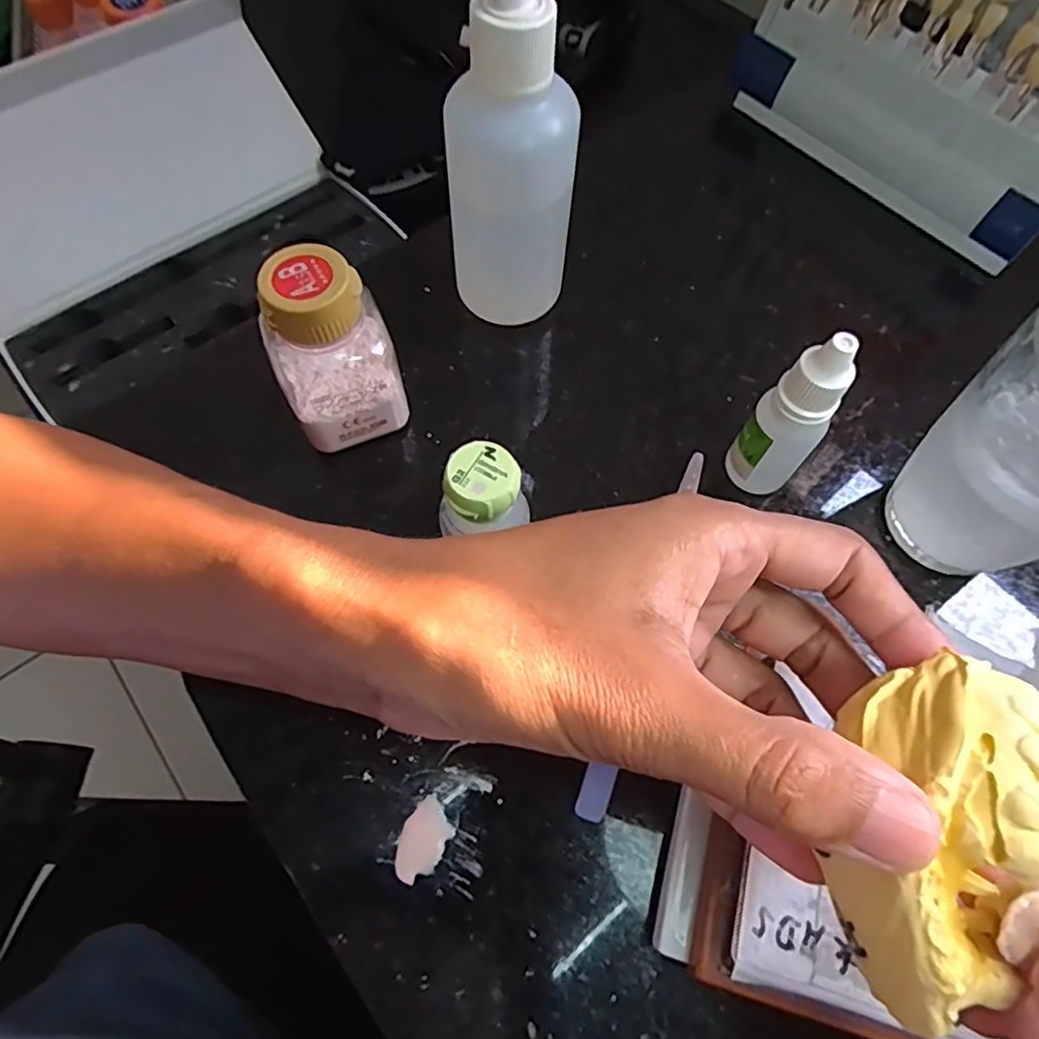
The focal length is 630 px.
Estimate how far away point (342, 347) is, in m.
0.215
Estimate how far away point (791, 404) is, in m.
0.209
